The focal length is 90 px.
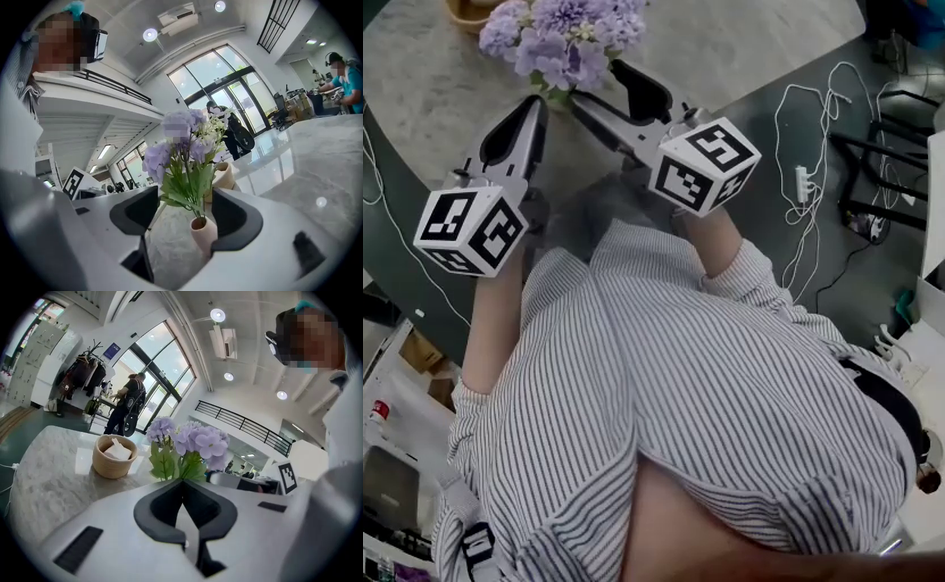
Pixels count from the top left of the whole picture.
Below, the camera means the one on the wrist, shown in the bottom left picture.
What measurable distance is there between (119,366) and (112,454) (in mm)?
3550

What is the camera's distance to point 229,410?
193.92 inches

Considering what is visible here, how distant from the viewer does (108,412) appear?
1.808 m

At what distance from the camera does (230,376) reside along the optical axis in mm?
3882

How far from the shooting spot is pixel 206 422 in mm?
5370

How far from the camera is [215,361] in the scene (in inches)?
172.47

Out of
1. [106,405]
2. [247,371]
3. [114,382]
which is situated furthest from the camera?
[247,371]

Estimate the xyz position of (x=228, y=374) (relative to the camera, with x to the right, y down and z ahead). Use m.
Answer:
(2.623, -3.440, 3.886)

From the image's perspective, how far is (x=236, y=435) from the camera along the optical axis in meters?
4.415

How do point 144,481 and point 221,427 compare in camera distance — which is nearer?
point 144,481

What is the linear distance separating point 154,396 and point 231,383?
554.9 cm

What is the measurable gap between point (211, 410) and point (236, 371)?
3.240 meters

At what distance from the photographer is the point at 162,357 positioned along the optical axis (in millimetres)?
3000

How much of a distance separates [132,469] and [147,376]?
392.2 cm

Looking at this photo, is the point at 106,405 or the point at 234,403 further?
the point at 234,403

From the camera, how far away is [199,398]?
597.6 cm

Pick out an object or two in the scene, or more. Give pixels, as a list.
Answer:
- basket (115,457)

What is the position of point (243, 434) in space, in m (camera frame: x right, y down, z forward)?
(3.482, -0.075, 4.272)
